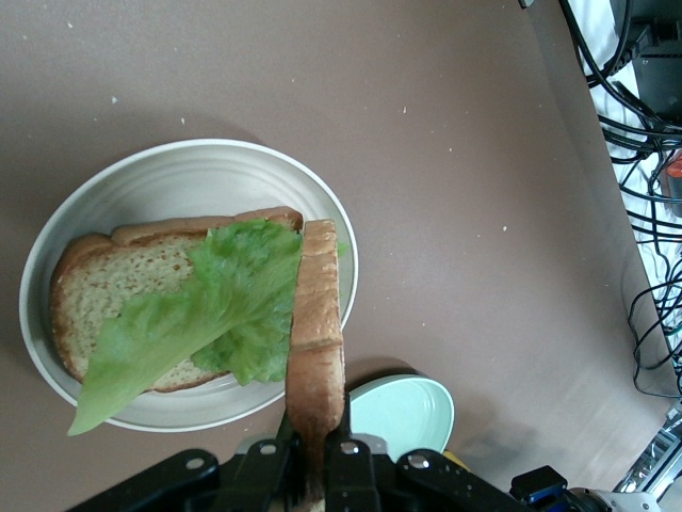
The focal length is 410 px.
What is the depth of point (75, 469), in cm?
28.4
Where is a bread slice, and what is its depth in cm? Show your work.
Pixel: (315, 379)
Edges: (288, 360), (343, 360)
Size in the image = 343 - 288 = 55 px
Actual size ~ 1.9 cm
Distance from the camera = focal length * actual size / size in the image = 410 * 1.9 / 55 = 14.2 cm
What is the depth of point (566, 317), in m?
0.564
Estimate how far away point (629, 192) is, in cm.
51.6
